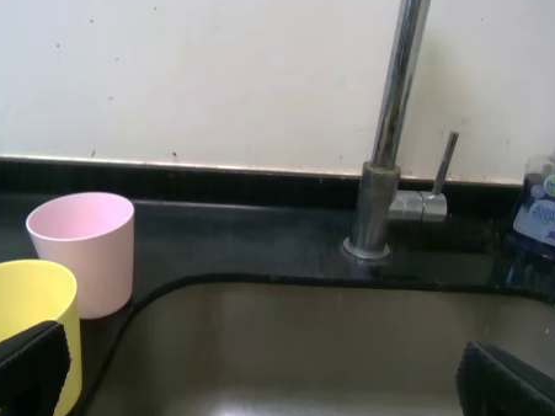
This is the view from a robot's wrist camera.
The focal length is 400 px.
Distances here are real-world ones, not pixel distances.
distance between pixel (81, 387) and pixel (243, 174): 10.7 inches
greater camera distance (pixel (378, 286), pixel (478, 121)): Pixel (478, 121)
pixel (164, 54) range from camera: 16.3 inches
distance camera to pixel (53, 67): 16.5 inches
